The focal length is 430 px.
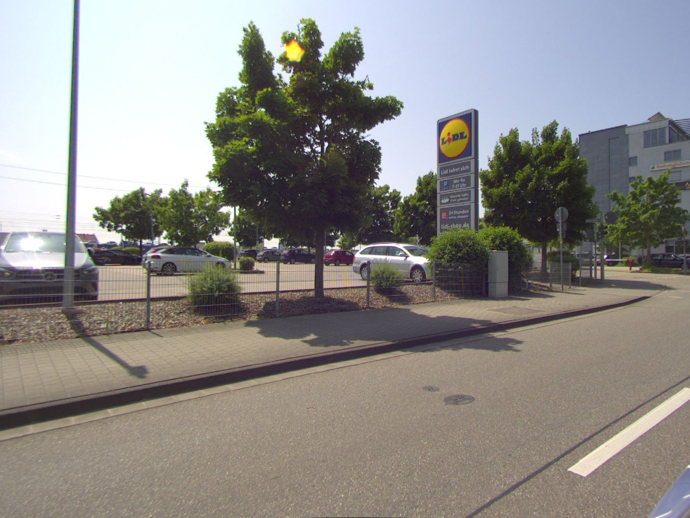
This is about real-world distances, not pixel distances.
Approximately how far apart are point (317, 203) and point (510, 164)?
18.3m

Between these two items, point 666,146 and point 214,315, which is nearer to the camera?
point 214,315

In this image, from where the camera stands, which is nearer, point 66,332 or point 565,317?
point 66,332

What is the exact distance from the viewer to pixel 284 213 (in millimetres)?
9166

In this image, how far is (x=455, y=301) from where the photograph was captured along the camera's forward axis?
39.0ft

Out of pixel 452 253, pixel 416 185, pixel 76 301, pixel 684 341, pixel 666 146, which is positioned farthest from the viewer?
pixel 666 146

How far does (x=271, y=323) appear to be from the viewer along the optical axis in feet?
26.9

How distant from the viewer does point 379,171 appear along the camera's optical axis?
32.1 feet

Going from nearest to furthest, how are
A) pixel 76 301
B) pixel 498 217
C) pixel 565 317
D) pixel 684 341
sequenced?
pixel 684 341 < pixel 76 301 < pixel 565 317 < pixel 498 217

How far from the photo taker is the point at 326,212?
32.5 feet

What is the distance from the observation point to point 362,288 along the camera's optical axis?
482 inches

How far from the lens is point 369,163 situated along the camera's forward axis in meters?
9.67

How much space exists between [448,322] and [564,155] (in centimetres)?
1852

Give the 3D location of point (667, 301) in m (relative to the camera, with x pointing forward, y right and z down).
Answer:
(13.48, 10.39, 1.33)

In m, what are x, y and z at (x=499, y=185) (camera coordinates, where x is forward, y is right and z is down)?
(24.11, 8.80, -4.03)

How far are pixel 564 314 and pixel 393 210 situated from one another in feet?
113

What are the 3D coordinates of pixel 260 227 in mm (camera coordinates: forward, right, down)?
(10172, -1997, -726)

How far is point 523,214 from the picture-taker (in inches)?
1025

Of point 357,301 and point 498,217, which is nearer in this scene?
point 357,301

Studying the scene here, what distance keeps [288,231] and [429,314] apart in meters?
3.68

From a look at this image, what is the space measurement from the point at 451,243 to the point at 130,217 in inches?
1453

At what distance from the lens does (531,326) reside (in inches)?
352

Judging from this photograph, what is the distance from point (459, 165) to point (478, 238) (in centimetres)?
661
